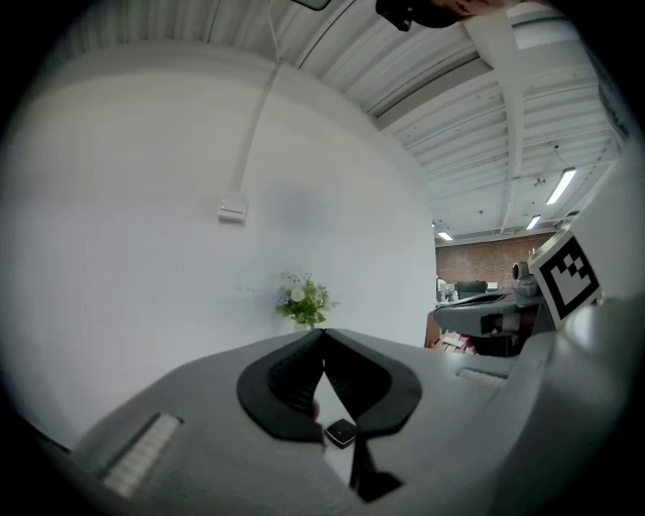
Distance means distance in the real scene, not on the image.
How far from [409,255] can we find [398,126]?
1157 millimetres

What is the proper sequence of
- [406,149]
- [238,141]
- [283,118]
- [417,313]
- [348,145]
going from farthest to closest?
[406,149], [417,313], [348,145], [283,118], [238,141]

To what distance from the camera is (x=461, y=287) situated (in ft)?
8.12

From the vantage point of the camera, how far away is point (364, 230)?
812mm

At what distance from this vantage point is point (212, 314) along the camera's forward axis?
1.299 ft

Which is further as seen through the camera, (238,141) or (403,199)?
(403,199)

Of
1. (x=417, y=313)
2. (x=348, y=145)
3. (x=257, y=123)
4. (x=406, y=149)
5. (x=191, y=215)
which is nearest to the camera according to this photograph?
(x=191, y=215)

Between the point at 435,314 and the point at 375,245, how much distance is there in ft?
2.39

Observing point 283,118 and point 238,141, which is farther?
point 283,118

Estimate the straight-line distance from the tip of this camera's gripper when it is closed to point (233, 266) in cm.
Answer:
44.8

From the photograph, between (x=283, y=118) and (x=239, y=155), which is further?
(x=283, y=118)

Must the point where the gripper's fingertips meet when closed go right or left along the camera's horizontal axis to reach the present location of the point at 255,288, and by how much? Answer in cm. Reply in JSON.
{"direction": "left", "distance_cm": 23.0}

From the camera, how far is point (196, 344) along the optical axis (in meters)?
0.35

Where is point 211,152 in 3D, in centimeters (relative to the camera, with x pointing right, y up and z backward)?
(-39.8, 37.7, -41.1)

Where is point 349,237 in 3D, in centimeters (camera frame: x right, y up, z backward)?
(13.8, 9.7, -74.0)

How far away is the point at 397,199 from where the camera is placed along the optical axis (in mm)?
1088

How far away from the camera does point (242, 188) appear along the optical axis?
1.562ft

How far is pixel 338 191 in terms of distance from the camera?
0.73m

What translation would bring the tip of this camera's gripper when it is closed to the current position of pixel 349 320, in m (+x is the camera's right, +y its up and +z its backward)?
(0.127, -0.260, -0.590)

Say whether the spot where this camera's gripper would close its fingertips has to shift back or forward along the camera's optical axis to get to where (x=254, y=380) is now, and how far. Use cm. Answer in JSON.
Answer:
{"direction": "back", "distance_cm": 6.1}

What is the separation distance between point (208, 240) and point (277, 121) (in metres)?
0.63

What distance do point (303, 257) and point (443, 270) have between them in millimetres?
6310

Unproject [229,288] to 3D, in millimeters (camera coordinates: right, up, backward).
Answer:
(-294, -102, -435)

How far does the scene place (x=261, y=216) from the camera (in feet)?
1.68

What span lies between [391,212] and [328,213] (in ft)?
1.92

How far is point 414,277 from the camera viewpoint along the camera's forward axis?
1.13 meters

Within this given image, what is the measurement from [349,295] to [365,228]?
0.38m
